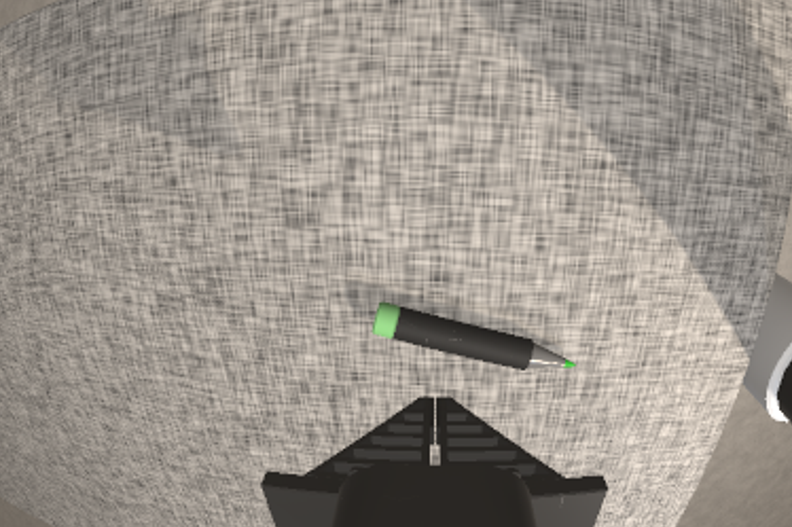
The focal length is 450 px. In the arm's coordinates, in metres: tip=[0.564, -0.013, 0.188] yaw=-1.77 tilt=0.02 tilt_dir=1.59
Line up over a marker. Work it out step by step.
Marker: pixel (462, 339)
Spot straight below the gripper: (440, 294)
Gap right in the picture ≈ 0.012 m
Gap up in the picture ≈ -0.018 m
Picture right, in the arm's axes = (cos(yaw), sin(yaw)) = (cos(-1.77), sin(-1.77)) = (-0.198, -0.980)
Picture up, in the arm's axes = (-sin(yaw), cos(yaw)) = (0.980, -0.198)
Move = gap right · picture right + gap up · picture up = 0.012 · (-0.198, -0.980) + (-0.018) · (0.980, -0.198) = (-0.020, -0.008) m
Target = tip + move = (0.564, -0.013) + (-0.020, -0.008) = (0.544, -0.021) m
Length of the move = √((-0.020)² + (-0.008)²) = 0.022 m
Lined up to begin with (within 0.02 m)? 0.022 ≥ 0.02, so no
